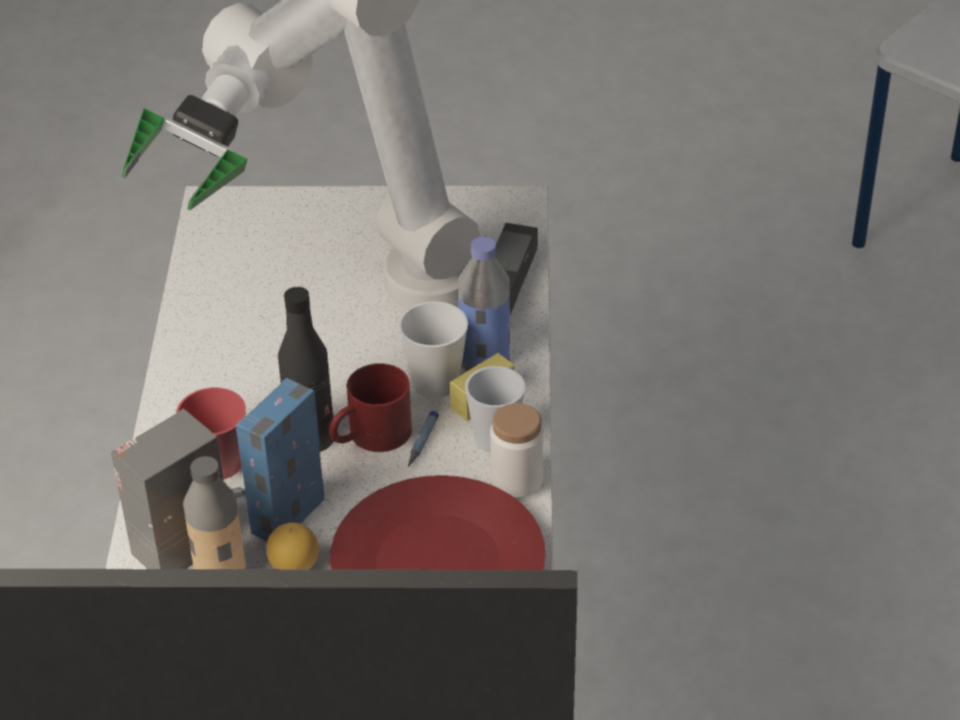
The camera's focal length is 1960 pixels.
Seen from the camera, the surface at column 320, row 370 lies at a depth of 2.32 m.
Relative to the camera, the box at pixel column 161, row 488 sits at a depth of 2.16 m.
The distance from the camera to the surface at column 353, row 434 comes out to 2.39 m.
Of the surface at column 933, row 404 and the bottle at pixel column 484, row 305, the one farther from the camera is the surface at column 933, row 404.
